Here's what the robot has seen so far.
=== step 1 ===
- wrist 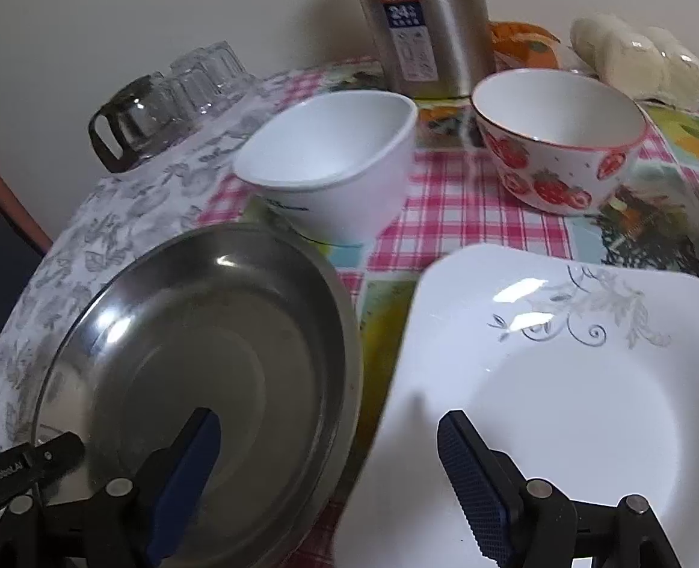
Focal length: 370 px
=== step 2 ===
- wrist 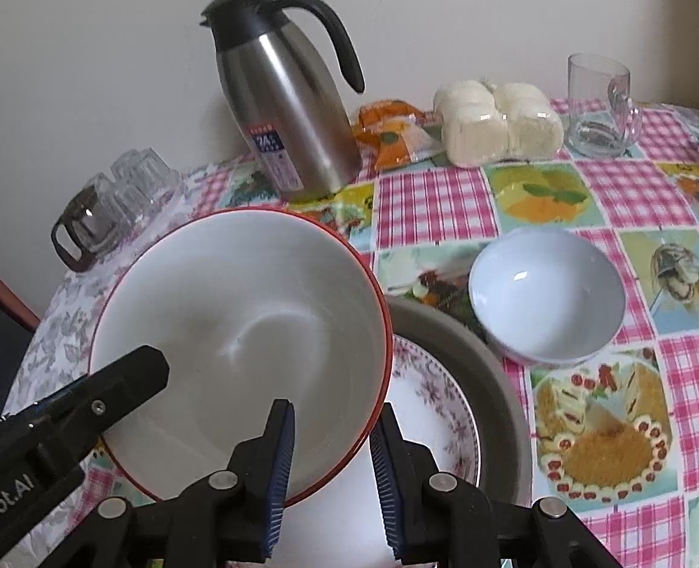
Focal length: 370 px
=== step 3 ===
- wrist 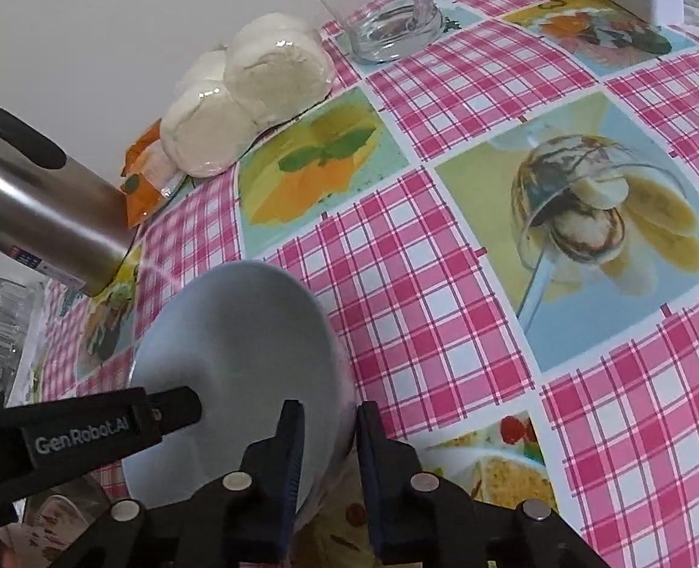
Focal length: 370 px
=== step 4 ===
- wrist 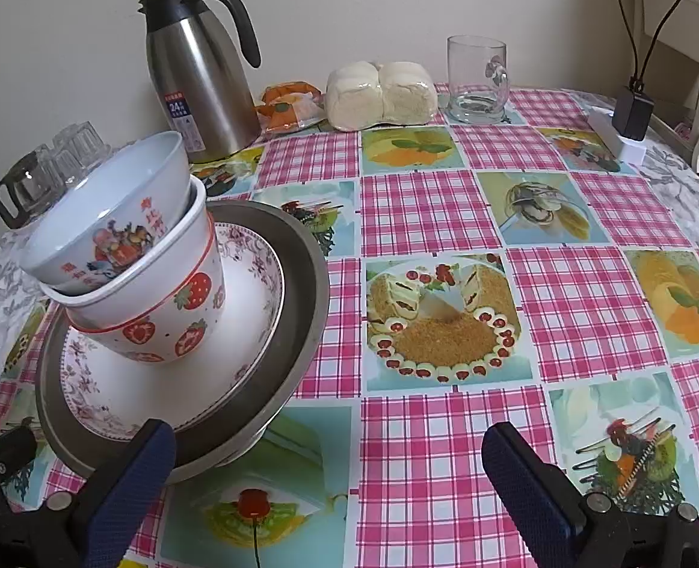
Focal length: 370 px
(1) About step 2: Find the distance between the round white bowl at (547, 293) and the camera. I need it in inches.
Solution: 10.2 inches
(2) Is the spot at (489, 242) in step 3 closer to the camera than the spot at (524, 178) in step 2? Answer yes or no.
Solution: Yes
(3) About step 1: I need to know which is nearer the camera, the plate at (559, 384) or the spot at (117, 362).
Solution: The plate at (559, 384)
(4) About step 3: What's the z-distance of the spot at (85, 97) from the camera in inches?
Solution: 13.5 inches
